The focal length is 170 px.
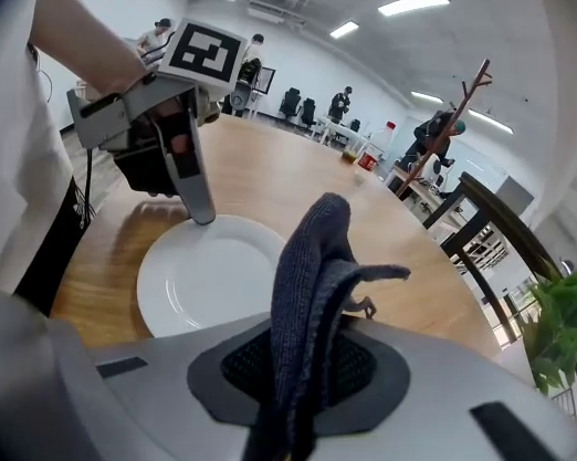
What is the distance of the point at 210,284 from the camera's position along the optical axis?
138 millimetres

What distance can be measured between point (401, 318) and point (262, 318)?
0.197 m

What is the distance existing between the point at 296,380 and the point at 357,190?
45.9cm

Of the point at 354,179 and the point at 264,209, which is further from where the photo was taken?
the point at 354,179

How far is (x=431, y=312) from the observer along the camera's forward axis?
20.2cm

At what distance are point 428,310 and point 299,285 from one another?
273mm

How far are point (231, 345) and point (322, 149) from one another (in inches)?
27.91

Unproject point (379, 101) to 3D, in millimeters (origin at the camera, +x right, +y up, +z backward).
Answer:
(2775, 4061, -4025)

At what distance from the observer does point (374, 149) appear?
1.655 ft

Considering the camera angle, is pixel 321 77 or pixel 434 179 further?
pixel 321 77

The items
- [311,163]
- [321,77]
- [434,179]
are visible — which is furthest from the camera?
[321,77]

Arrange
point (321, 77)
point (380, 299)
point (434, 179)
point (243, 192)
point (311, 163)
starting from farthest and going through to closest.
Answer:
point (321, 77), point (434, 179), point (311, 163), point (243, 192), point (380, 299)

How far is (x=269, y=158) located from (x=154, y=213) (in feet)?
0.923

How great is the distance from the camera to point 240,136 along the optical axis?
43.1 cm

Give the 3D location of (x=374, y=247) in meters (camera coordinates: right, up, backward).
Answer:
(0.149, -0.029, -0.270)

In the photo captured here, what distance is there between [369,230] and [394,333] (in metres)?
0.271

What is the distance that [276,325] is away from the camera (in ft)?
0.246

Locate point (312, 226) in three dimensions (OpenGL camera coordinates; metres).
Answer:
(0.012, 0.002, -0.086)

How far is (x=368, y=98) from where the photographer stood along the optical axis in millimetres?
4026

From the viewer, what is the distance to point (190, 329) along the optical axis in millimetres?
109

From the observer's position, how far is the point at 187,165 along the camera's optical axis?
12.7 cm

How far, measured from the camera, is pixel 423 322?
0.603ft

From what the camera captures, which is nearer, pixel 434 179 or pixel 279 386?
pixel 279 386
